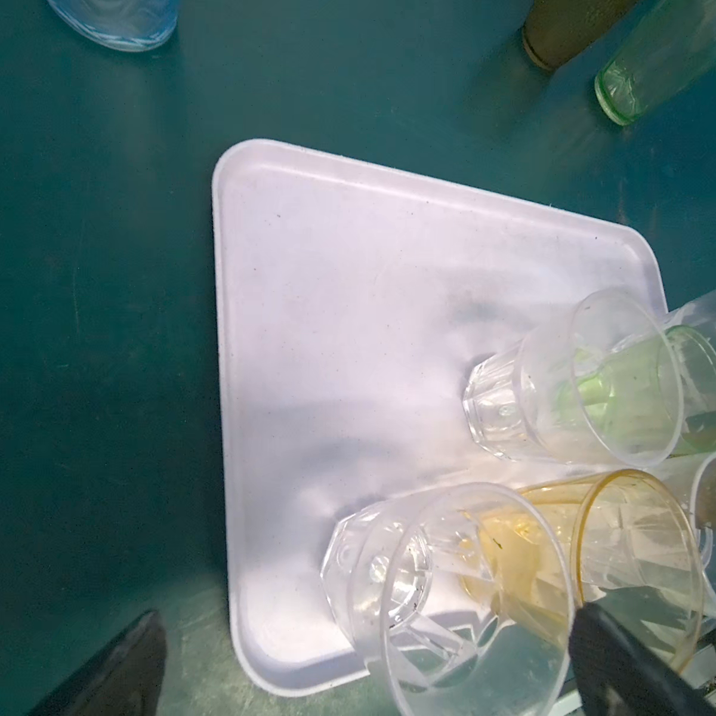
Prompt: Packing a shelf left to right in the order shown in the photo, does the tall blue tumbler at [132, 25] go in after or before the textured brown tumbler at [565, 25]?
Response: before

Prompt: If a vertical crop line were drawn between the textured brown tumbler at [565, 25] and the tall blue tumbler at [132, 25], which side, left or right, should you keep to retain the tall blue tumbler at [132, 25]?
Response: left

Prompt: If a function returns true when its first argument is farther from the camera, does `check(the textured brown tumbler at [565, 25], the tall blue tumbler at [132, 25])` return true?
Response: yes

